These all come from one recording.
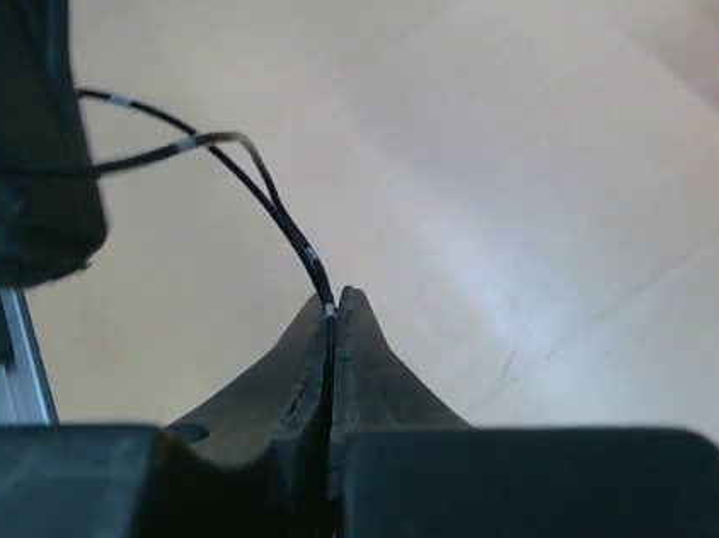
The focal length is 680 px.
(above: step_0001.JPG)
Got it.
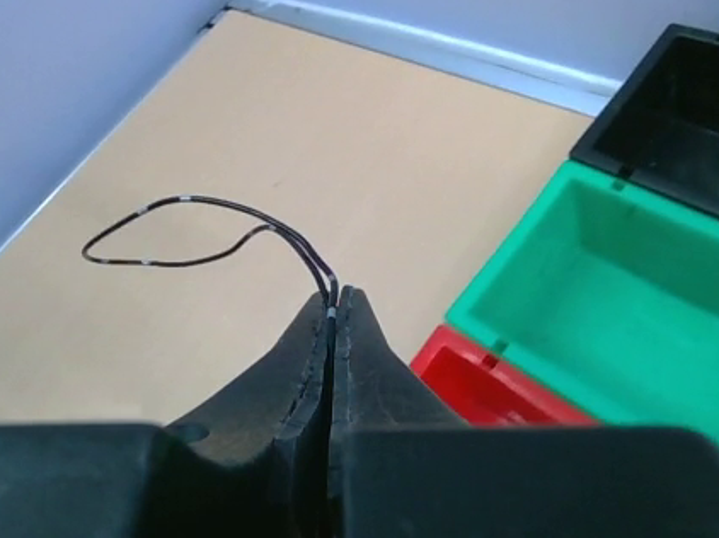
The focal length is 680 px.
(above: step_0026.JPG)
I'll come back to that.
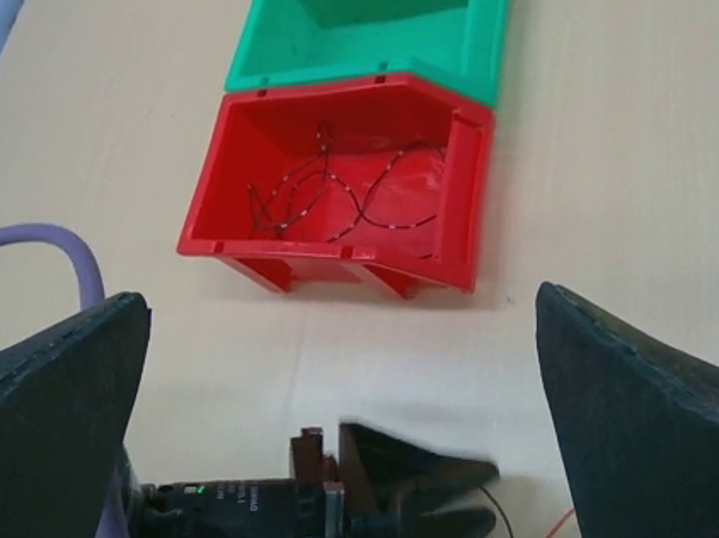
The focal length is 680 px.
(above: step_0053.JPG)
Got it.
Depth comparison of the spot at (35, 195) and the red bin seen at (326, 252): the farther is the spot at (35, 195).
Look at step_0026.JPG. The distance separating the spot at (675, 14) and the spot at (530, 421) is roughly 27.1 centimetres.
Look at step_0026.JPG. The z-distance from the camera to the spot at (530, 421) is 33.5 centimetres.
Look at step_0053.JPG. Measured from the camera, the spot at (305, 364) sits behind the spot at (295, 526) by 19.5 centimetres.
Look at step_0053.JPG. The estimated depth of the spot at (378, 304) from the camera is 43.9 centimetres.
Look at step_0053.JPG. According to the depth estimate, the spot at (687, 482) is 8.2 centimetres from the camera.
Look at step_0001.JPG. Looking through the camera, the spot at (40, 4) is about 9.2 centimetres away.
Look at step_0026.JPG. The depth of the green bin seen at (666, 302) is 40.1 centimetres.
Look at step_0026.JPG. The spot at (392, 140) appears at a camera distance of 53.8 centimetres.
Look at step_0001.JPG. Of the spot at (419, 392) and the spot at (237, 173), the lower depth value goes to the spot at (419, 392).
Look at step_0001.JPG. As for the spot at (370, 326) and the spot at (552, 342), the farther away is the spot at (552, 342).
